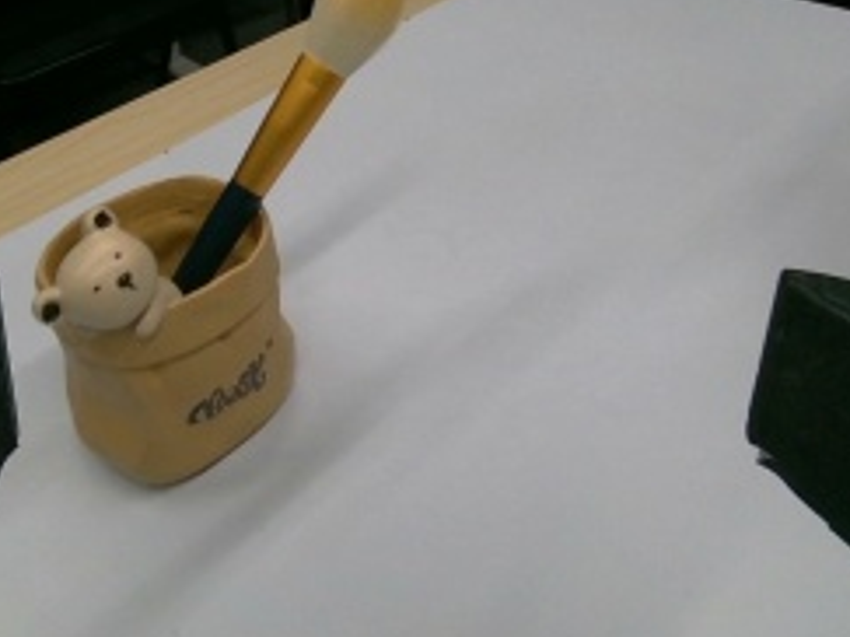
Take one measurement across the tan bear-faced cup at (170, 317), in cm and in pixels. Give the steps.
Actual size ≈ 9.8 cm
Edge pixels: (126, 192), (219, 456)
Size in pixels = √((219 - 126)² + (456 - 192)²) = 280 px
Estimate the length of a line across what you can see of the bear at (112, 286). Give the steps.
Actual size ≈ 3.2 cm
Edge pixels: (63, 257), (162, 316)
Size in pixels = √((162 - 63)² + (316 - 257)²) = 115 px
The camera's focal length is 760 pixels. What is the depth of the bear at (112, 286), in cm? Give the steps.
Distance from the camera = focal length × actual size / size in pixels = 760 × 3.2 / 115 = 21.1 cm
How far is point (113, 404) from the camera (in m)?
0.242
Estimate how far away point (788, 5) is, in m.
0.513
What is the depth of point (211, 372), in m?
0.244
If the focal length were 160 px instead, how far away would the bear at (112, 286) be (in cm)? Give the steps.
Distance from the camera = focal length × actual size / size in pixels = 160 × 3.2 / 115 = 4.5 cm
